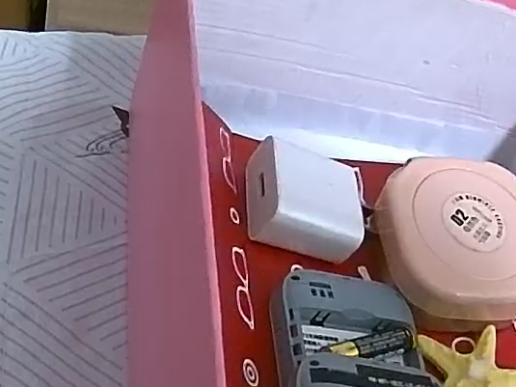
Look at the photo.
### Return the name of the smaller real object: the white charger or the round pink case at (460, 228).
the white charger

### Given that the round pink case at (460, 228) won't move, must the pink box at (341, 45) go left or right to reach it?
right

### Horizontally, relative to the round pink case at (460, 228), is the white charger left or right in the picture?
left

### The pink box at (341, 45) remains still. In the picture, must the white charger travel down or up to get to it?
up

